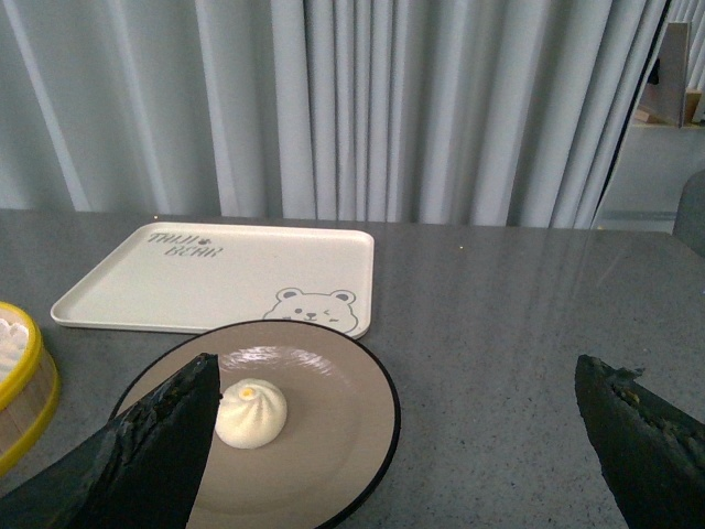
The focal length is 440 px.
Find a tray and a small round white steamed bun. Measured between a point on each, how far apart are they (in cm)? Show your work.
Tray: at (177, 278), depth: about 58.4 cm
Small round white steamed bun: at (250, 419), depth: about 33.1 cm
Offset across the image: about 18.6 cm
Depth offset = 58.4 - 33.1 = 25.3 cm
Total distance = sqrt(offset across the image^2 + depth offset^2) = sqrt(18.6^2 + 25.3^2) = 31.4 cm
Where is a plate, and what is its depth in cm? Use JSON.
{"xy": [328, 457], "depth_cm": 33.6}
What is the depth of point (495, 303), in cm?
54.7
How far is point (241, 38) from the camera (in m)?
0.63
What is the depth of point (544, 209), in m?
0.73
